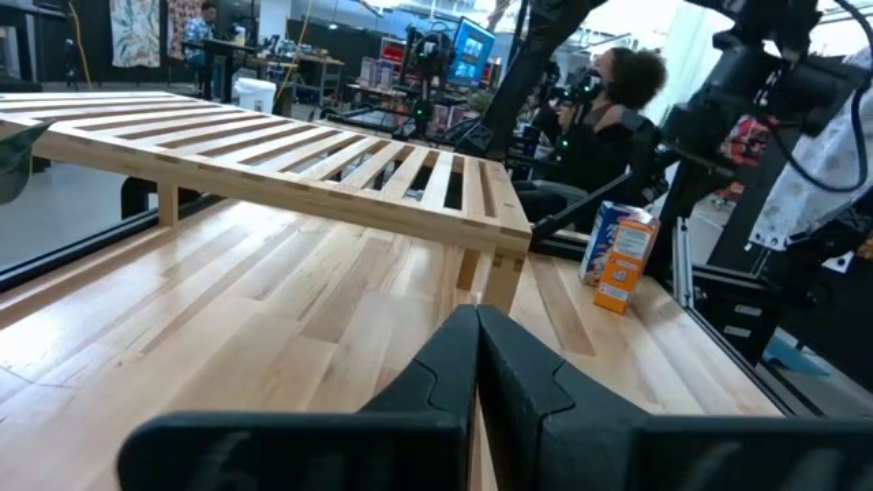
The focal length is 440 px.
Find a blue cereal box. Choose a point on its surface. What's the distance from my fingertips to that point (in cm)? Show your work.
Where the fingertips would meet: pixel (480, 326), depth ≈ 11.0 cm
Blue cereal box: pixel (614, 212), depth ≈ 63.3 cm
Ahead = object depth - fingertip depth = 63.3 - 11.0 = 52.3 cm
Right of the fingertips ≈ 24.1 cm
Down from the fingertips ≈ -7.2 cm
Distance = √(ahead² + right² + down²) = √(52.3² + 24.1² + (-7.2)²) = 58.0 cm
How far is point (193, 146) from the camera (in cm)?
29.6
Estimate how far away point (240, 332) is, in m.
0.396
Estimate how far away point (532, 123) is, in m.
1.957
